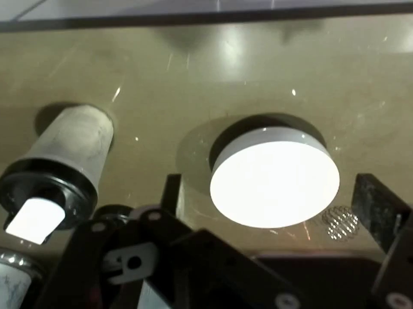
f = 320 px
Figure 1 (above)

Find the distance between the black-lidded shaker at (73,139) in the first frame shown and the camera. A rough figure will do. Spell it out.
Thirty-six centimetres.
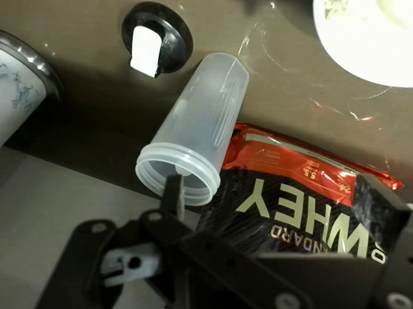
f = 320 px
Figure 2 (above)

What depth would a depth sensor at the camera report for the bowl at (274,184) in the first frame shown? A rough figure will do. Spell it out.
Forty-one centimetres.
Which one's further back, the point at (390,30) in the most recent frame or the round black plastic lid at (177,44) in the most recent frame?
The round black plastic lid at (177,44) in the most recent frame.
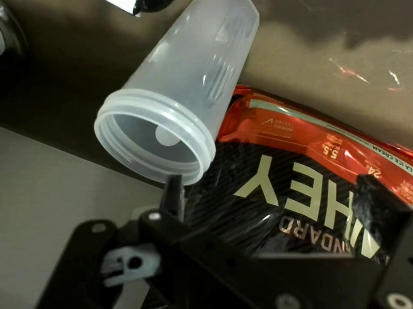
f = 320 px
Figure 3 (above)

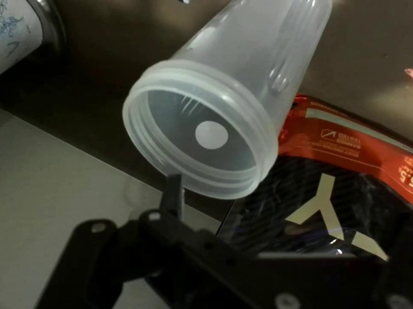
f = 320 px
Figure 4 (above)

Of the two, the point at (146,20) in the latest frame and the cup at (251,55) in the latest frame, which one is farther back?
The point at (146,20) in the latest frame.
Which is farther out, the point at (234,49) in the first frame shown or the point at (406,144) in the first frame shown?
The point at (406,144) in the first frame shown.
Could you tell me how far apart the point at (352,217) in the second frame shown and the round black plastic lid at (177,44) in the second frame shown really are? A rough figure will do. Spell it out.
Thirty-three centimetres.
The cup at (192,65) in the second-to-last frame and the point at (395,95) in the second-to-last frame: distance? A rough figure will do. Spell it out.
Twenty-four centimetres.
